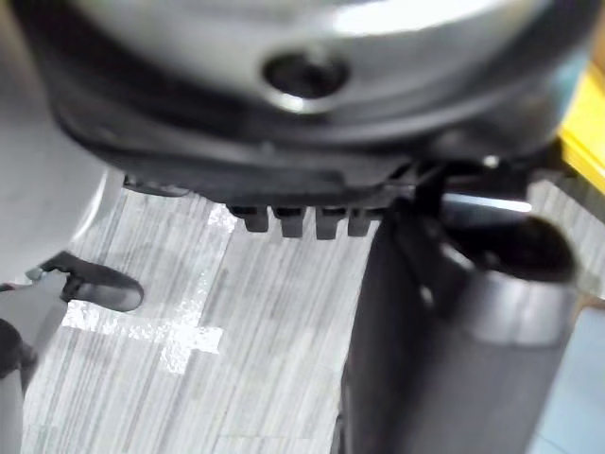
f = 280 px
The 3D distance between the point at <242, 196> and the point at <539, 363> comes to 2.9 inches.
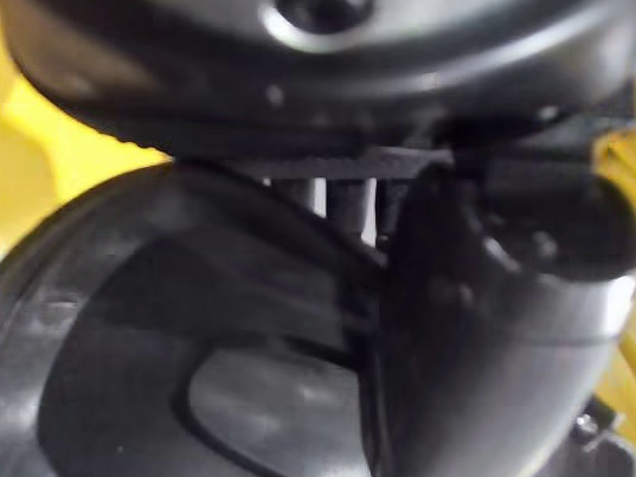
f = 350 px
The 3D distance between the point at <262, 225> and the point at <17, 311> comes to 2.5 inches.
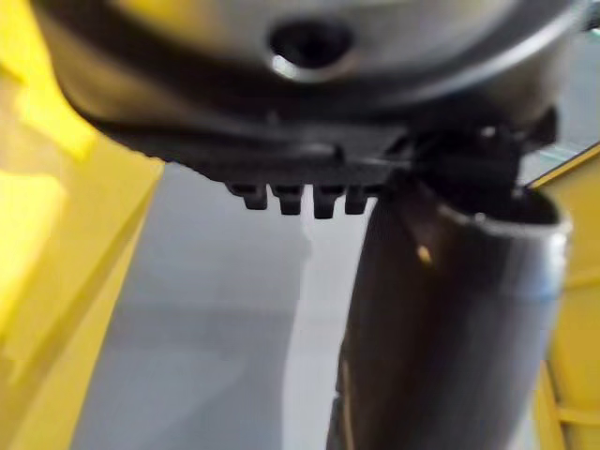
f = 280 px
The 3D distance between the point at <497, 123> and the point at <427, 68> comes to 0.6 inches.
